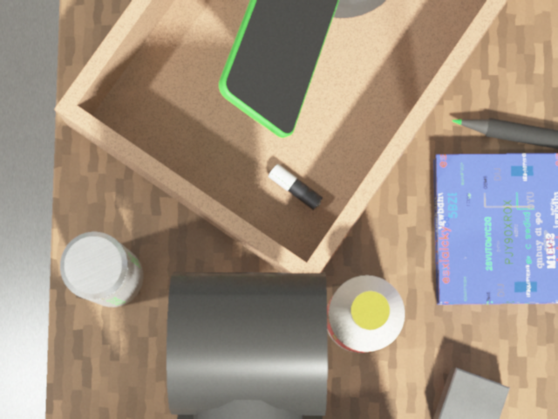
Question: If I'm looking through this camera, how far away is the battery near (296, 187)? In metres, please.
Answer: 1.19 metres

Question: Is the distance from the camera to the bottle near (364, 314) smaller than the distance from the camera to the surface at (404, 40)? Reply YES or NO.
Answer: YES

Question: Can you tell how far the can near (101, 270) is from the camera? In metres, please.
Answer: 1.06 metres

